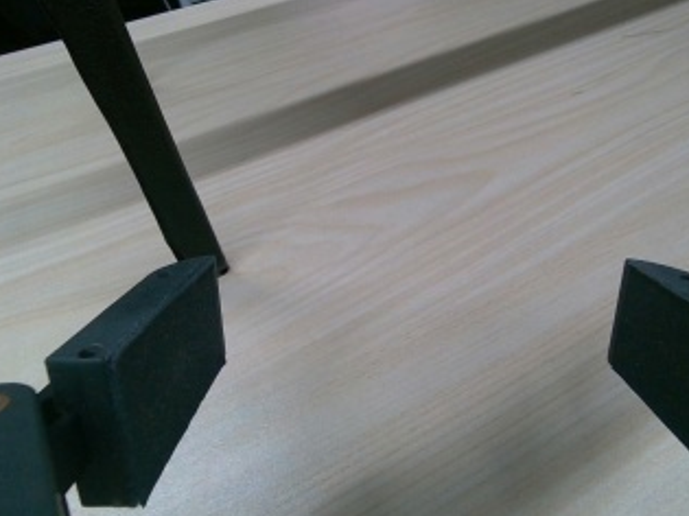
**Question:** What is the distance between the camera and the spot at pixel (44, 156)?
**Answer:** 28 centimetres

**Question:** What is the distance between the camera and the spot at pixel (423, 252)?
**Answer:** 19 centimetres

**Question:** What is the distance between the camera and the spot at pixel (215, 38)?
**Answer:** 38 centimetres

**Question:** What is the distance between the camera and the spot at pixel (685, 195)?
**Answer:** 19 centimetres

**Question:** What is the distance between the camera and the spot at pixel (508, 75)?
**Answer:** 28 centimetres

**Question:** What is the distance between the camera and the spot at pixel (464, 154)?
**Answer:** 23 centimetres

